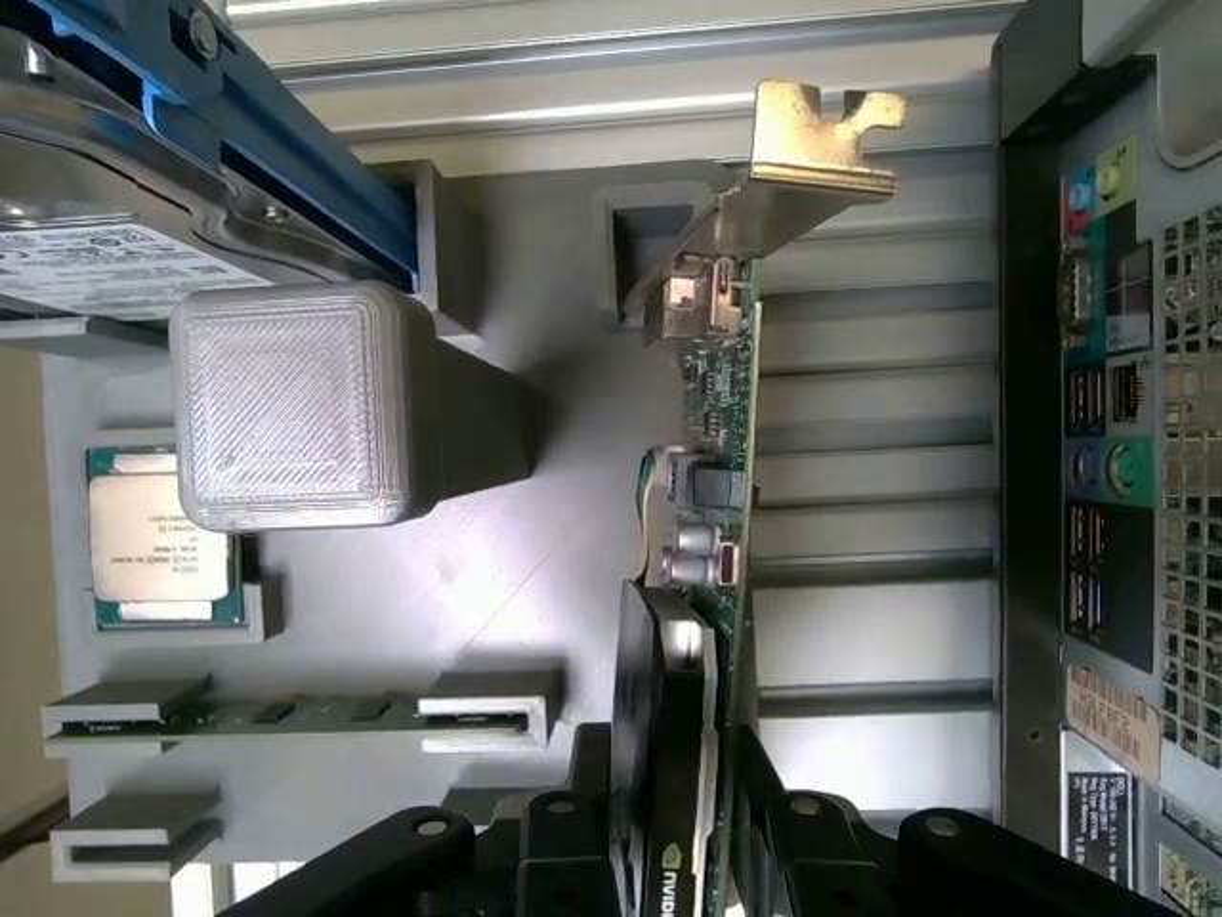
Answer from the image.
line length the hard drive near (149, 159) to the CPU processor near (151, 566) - 15.2 centimetres.
